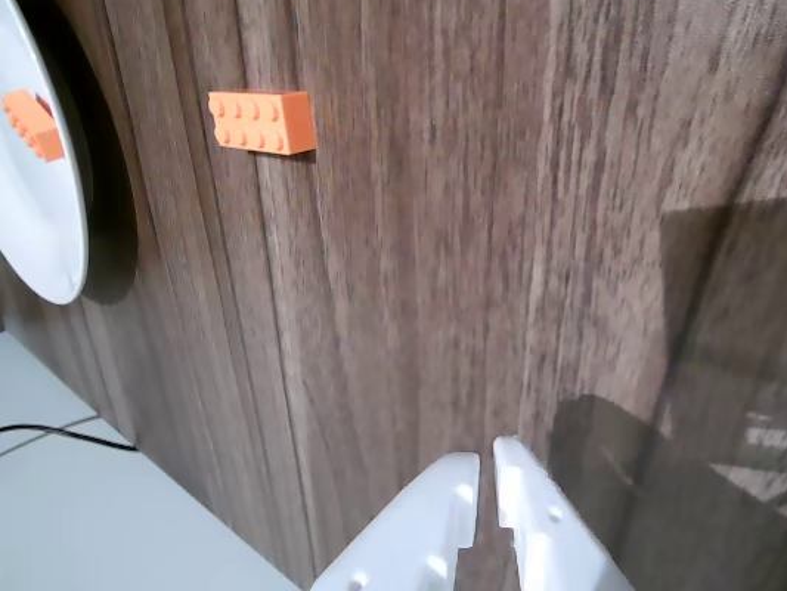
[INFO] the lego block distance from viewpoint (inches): 6.0
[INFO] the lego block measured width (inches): 0.7
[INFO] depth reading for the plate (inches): 12.4
